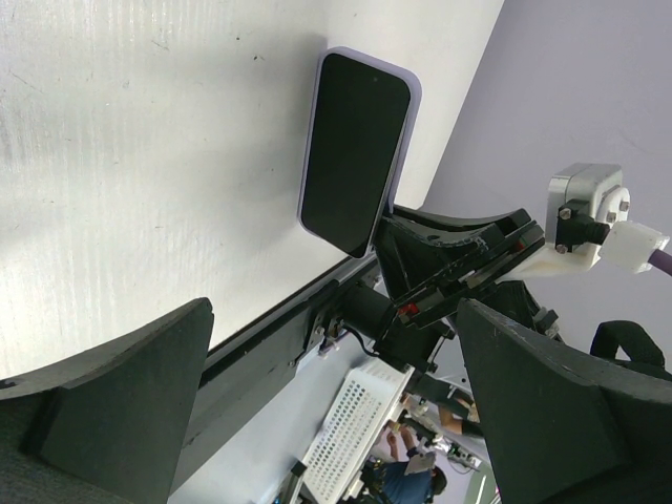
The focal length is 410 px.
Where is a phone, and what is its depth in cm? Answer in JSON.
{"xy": [368, 99], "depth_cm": 26.4}
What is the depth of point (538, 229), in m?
0.263
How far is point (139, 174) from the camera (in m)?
0.194
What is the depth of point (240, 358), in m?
0.384
